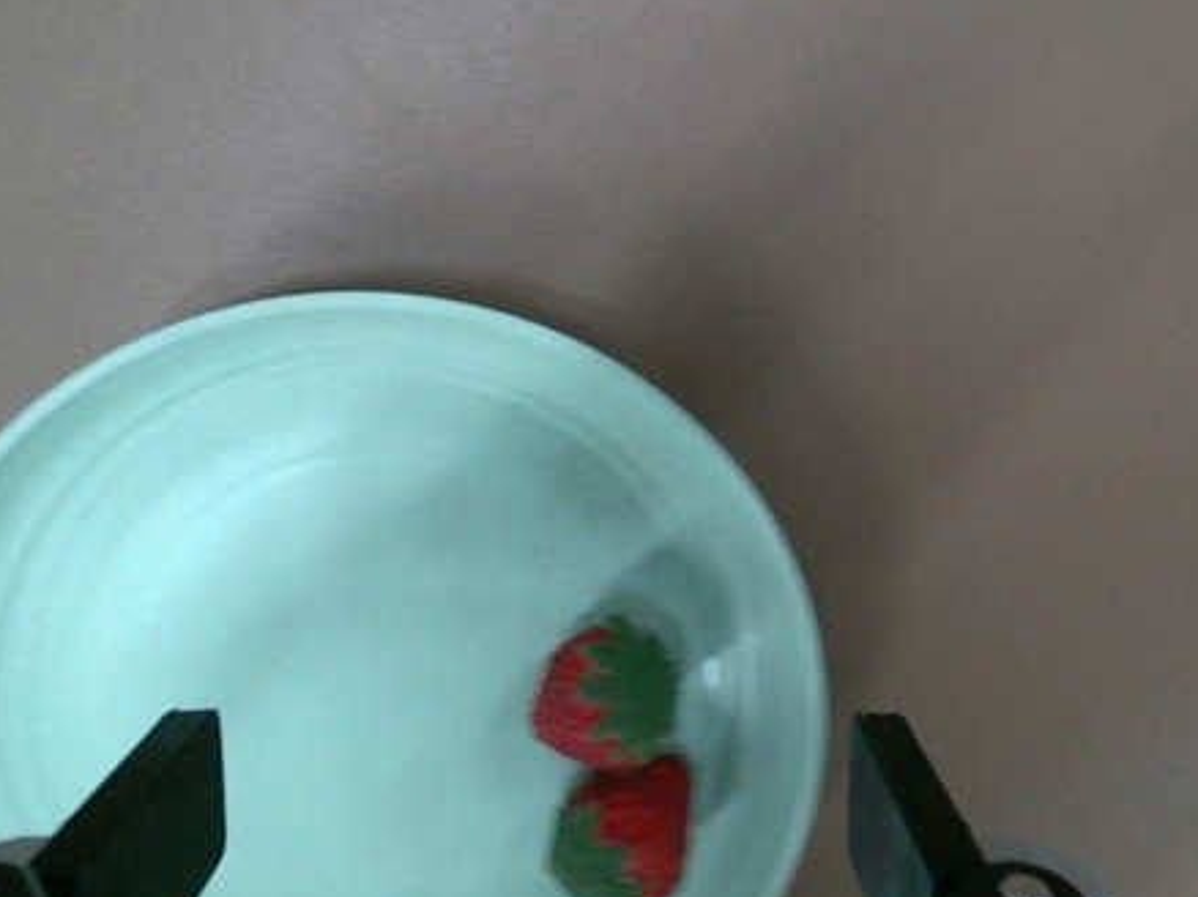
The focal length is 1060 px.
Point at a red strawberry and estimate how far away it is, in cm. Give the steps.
Pixel: (619, 843)
Opposite edges: (556, 831), (687, 842)
Span in pixels = √((687 − 556)² + (842 − 831)²) = 131 px
Real span ≈ 2.9 cm
Distance from the camera = focal length × real span / span in pixels = 1060 × 2.9 / 131 = 23.5 cm
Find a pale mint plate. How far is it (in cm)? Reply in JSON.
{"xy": [329, 520], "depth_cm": 23.9}
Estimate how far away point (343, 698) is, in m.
0.245
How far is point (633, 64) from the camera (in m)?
0.236
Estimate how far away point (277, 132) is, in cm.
23.0
